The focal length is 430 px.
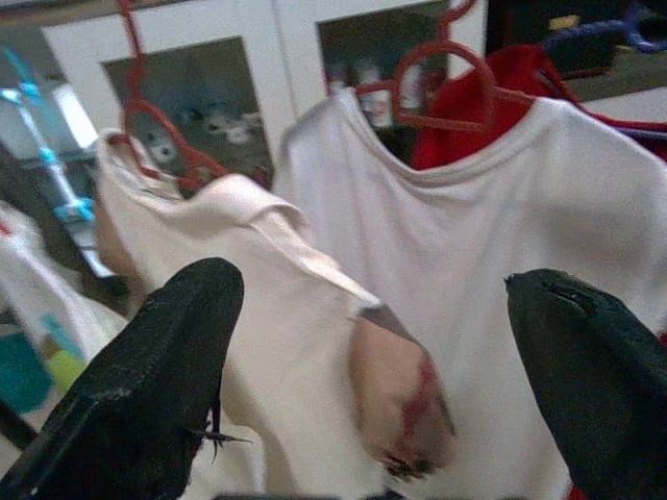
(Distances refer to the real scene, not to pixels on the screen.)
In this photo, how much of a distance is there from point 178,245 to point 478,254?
0.811 ft

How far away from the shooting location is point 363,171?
389mm

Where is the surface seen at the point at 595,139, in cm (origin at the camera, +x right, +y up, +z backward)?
(16.5, 7.3, -27.3)

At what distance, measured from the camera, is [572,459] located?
79 millimetres

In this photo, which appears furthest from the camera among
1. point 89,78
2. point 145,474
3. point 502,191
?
point 89,78

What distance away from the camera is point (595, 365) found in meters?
0.071

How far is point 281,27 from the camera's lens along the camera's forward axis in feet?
2.300

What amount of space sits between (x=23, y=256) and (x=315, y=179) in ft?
0.834

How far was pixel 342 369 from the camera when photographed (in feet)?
0.966

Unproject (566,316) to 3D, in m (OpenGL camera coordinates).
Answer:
(0.042, -0.012, -0.079)

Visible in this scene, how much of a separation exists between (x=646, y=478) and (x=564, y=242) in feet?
0.933

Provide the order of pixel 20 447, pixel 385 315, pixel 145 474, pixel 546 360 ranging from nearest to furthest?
pixel 145 474 < pixel 546 360 < pixel 385 315 < pixel 20 447

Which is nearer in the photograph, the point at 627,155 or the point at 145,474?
the point at 145,474

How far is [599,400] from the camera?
2.77 inches

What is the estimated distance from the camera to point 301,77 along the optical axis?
0.752 metres

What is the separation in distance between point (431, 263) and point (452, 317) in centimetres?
6.2

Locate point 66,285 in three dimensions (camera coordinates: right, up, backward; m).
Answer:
(-0.154, -0.020, -0.235)

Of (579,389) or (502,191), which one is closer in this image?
(579,389)

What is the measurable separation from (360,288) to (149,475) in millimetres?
177

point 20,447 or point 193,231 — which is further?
point 20,447

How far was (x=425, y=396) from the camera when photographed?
257mm

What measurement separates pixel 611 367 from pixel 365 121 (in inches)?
12.72

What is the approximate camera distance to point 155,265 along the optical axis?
387mm
